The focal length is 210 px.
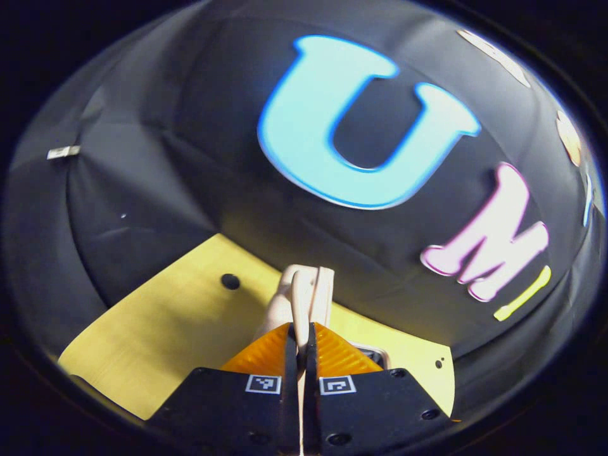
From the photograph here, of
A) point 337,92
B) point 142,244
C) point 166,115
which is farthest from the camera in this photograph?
point 142,244

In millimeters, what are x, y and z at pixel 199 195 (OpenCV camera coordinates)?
(-273, -97, 480)

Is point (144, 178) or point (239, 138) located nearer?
point (239, 138)

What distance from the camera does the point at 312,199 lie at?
37.2cm

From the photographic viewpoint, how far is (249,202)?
1.431 ft

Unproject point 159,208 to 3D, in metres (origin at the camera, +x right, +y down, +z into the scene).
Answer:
(-0.420, -0.066, 0.486)

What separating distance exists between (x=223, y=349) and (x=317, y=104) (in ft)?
1.782

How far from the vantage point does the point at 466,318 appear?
446 millimetres

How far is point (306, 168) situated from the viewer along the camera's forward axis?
1.085 feet

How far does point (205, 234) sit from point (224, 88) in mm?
482

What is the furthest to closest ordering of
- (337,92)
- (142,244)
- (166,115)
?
(142,244) > (166,115) > (337,92)

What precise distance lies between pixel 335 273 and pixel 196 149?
465 millimetres

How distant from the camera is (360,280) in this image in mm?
472

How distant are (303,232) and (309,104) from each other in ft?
0.932

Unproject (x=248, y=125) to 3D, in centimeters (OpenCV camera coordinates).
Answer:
(-10.0, -20.8, 31.6)

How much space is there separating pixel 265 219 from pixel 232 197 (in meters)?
0.095

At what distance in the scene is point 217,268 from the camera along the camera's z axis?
51.9cm

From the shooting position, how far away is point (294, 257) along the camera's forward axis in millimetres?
506

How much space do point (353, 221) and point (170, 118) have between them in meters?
0.490

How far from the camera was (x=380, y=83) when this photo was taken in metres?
0.228

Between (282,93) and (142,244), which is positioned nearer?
(282,93)

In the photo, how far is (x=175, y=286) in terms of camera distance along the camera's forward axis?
39.8cm
